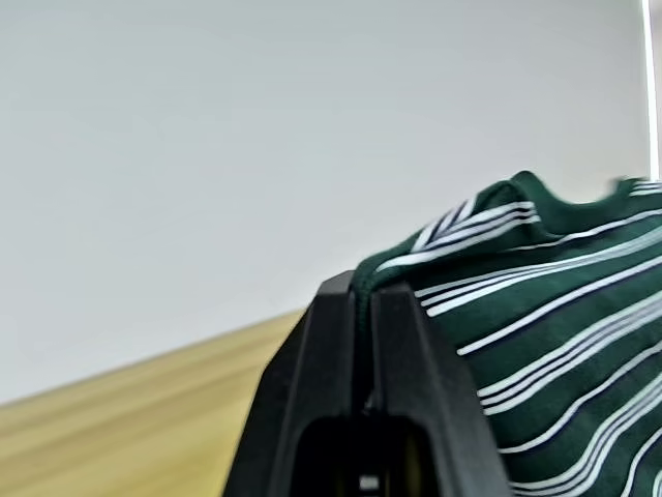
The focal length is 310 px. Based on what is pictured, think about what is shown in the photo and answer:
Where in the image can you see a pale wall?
(206, 124)

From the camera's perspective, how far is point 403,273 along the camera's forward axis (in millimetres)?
84

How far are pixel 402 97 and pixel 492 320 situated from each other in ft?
2.05

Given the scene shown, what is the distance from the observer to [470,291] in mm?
96

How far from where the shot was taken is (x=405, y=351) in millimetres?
62

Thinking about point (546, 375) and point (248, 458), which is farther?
point (546, 375)

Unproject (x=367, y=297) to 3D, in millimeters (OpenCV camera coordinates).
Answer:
(7, 8, 74)

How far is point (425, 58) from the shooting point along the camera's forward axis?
1.999 feet

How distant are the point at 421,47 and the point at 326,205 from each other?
0.36m

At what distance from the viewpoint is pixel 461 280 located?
0.315 ft

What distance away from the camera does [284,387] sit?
60 mm

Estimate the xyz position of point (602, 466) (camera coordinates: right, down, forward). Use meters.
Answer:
(0.082, 0.062, 0.096)

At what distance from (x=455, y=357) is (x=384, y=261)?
3.3cm

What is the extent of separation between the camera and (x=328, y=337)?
0.214 feet

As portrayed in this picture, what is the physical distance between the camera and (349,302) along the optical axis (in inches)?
2.84

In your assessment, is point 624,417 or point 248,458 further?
point 624,417

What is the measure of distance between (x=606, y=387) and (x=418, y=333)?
0.282 feet
